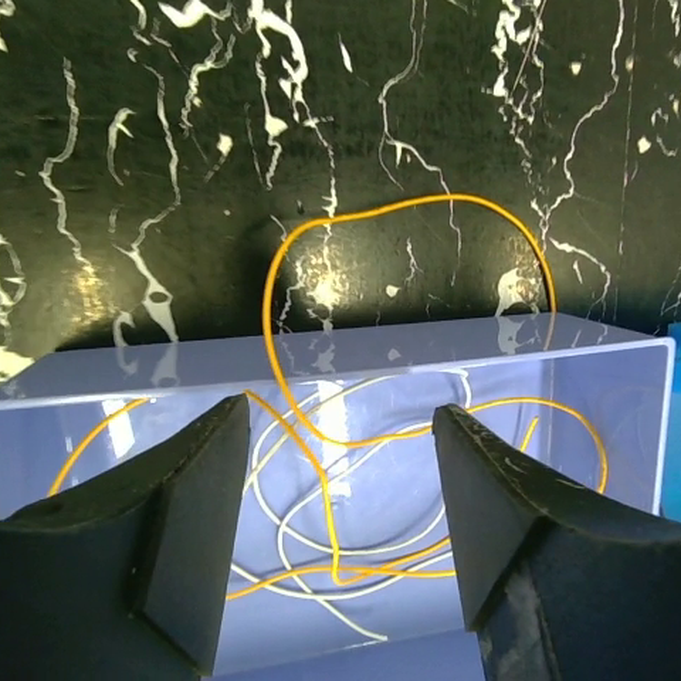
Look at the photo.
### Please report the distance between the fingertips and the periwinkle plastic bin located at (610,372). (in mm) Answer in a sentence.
From the end effector fingertips to the periwinkle plastic bin located at (610,372) it is 127 mm.

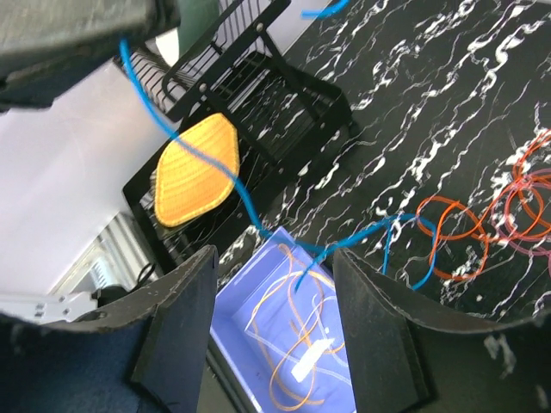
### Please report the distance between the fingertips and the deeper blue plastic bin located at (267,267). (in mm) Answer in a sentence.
From the end effector fingertips to the deeper blue plastic bin located at (267,267) it is 359 mm.

